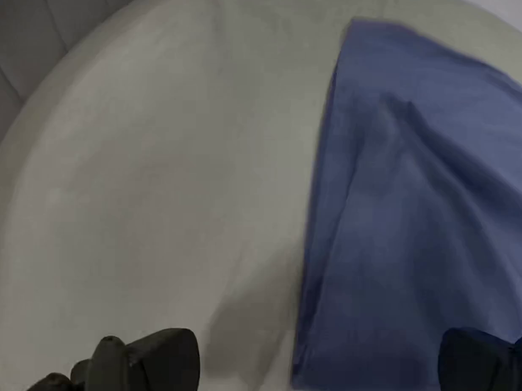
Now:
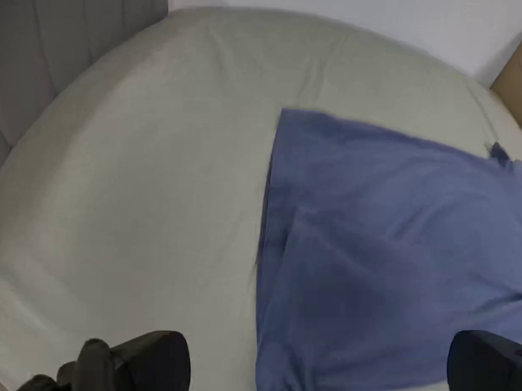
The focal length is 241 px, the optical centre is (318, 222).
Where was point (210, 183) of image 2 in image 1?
[184, 301]
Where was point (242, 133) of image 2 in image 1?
[244, 151]
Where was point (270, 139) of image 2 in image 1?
[309, 162]
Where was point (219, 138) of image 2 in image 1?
[195, 168]
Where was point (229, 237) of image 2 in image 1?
out of view
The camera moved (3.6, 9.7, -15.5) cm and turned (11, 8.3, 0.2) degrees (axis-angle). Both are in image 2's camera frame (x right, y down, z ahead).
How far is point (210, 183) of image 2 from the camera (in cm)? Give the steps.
In image 1: (184, 301)
Lens distortion: too large to triangulate
Depth ≈ 23.7 cm
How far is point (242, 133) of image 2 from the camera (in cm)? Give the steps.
In image 1: (244, 151)
Lens distortion: too large to triangulate
Depth ≈ 28.1 cm
